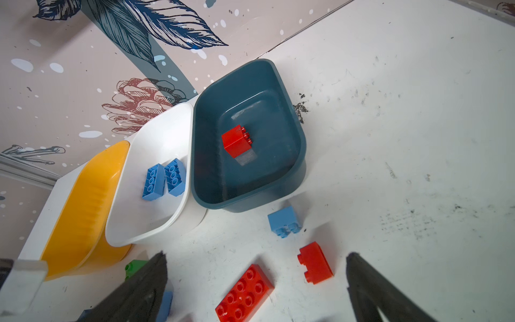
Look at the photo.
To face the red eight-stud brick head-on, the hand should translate 1.2 cm to the left and 13.3 cm down.
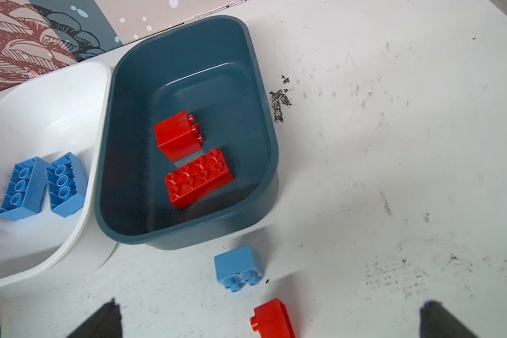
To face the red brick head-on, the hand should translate 0.5 cm to the right and 11.5 cm down.
